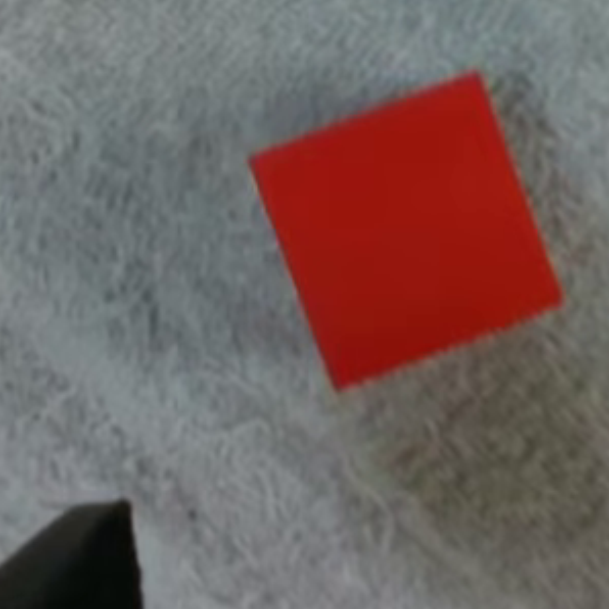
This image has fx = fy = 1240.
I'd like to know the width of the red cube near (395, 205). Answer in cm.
It measures about 3.8 centimetres.
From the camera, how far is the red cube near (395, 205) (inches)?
It's roughly 7.6 inches from the lens.
